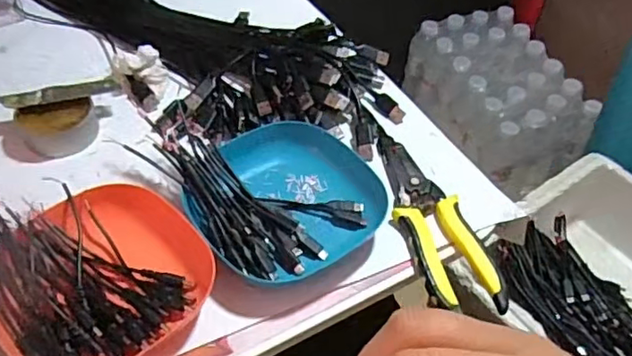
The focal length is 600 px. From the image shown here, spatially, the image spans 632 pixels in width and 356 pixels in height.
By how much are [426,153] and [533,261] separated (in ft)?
0.657

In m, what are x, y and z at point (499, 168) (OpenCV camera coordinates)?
(0.306, -0.016, 1.004)

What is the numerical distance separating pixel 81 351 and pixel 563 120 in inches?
33.94

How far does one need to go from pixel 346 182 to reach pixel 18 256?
24.6cm

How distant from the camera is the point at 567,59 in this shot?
1113 millimetres

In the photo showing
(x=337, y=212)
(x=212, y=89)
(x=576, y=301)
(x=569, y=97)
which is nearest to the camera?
(x=337, y=212)

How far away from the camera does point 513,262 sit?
623mm

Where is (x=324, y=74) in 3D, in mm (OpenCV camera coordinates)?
(8, -91, 531)

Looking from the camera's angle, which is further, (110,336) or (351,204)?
(351,204)

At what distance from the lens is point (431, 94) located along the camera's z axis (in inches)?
45.17

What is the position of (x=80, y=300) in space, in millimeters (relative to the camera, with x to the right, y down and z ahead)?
(-160, 83, 406)

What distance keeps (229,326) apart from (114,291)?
8.5cm

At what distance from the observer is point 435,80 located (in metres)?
1.129

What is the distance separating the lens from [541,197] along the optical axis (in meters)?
0.707

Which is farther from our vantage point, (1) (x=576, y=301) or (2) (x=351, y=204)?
(1) (x=576, y=301)

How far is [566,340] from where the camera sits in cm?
57.9

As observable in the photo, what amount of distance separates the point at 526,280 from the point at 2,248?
1.591 feet

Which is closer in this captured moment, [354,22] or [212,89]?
[212,89]

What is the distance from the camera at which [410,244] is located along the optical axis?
46.0 cm

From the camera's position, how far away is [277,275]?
0.435 meters

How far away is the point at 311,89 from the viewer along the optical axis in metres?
0.530

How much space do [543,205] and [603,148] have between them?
0.174m

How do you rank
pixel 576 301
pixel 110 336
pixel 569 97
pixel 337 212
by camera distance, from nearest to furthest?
pixel 110 336 → pixel 337 212 → pixel 576 301 → pixel 569 97
